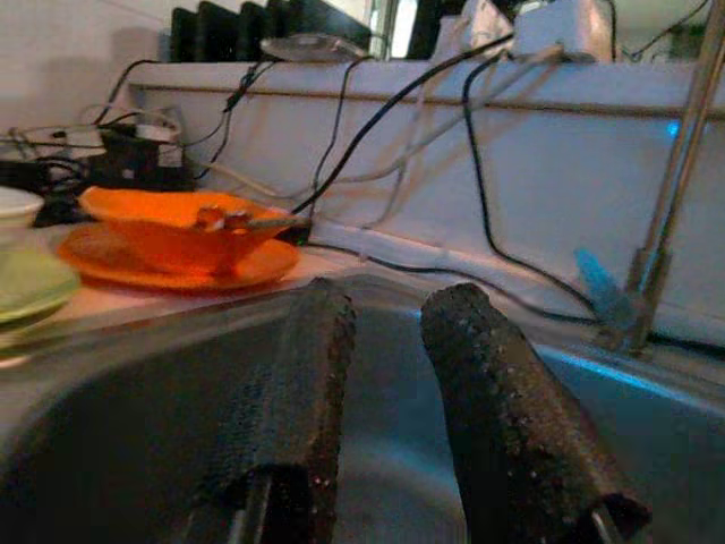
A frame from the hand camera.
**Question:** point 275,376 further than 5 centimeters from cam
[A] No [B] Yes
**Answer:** [B]

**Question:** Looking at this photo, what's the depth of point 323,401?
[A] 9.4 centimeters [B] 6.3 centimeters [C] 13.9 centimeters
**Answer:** [B]

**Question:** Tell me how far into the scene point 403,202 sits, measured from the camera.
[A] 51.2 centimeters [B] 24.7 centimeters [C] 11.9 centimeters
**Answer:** [A]

